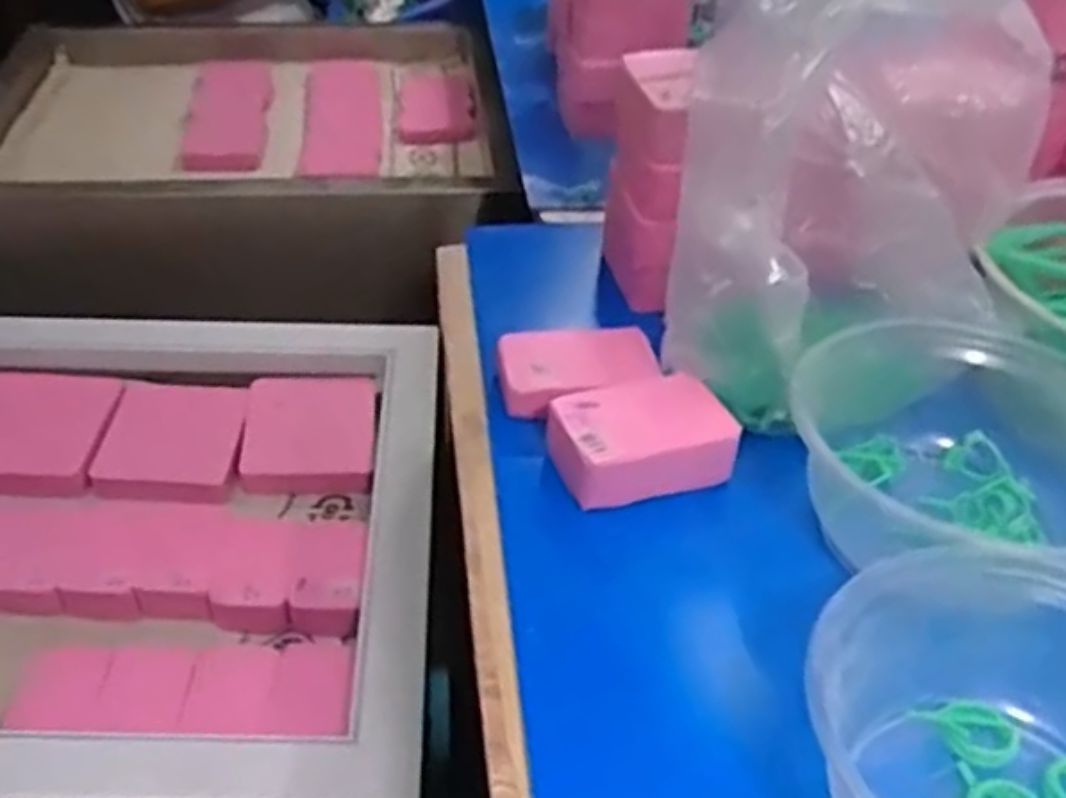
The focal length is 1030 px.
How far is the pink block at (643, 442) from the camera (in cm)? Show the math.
Edges: (552, 462), (739, 423)
Physical size ~ 8.3 cm
Apparent size = sqrt((739 - 552)**2 + (462 - 423)**2) = 191 px
Depth = focal length * physical size / apparent size = 1030 * 8.3 / 191 = 44.8 cm
